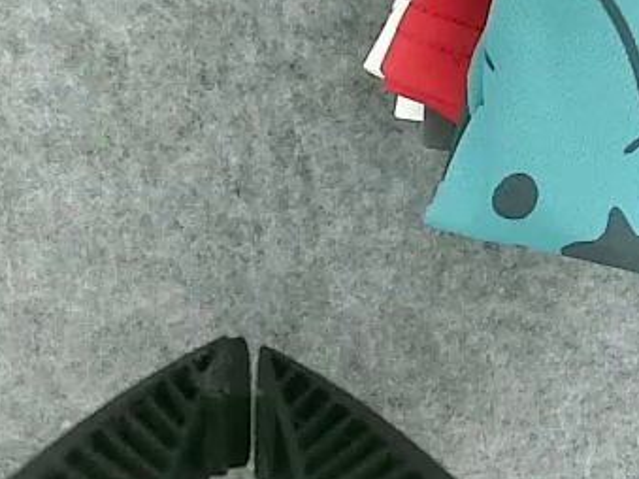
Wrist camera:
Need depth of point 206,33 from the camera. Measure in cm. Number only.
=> 23.4
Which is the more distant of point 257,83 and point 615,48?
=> point 257,83
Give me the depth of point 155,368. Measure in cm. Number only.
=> 25.5
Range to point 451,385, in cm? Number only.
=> 26.3
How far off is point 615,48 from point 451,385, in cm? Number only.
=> 12.2
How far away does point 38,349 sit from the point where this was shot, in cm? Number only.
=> 25.2
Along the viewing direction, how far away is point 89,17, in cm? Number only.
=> 23.1
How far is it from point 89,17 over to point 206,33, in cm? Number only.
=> 3.2
